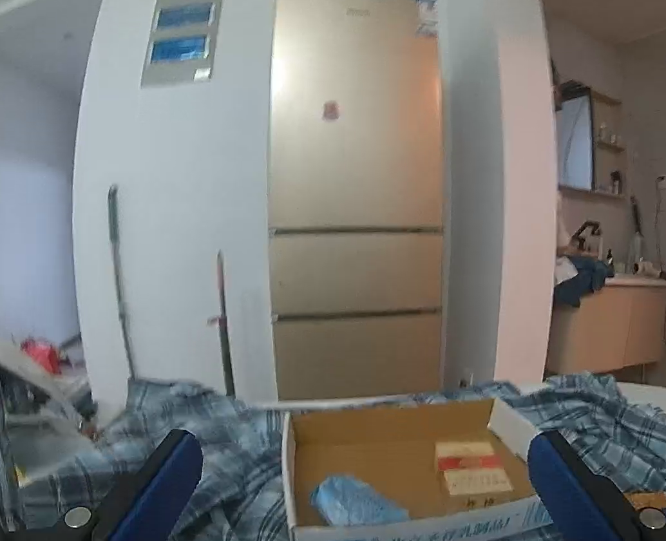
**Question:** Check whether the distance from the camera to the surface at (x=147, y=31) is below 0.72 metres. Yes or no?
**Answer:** No

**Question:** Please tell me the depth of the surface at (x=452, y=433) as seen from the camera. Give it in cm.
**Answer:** 40.3 centimetres

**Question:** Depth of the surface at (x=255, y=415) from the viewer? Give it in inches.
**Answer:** 17.9 inches

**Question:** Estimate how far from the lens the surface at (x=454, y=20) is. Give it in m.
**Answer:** 1.536 metres

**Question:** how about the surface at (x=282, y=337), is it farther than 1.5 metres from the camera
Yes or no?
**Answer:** No

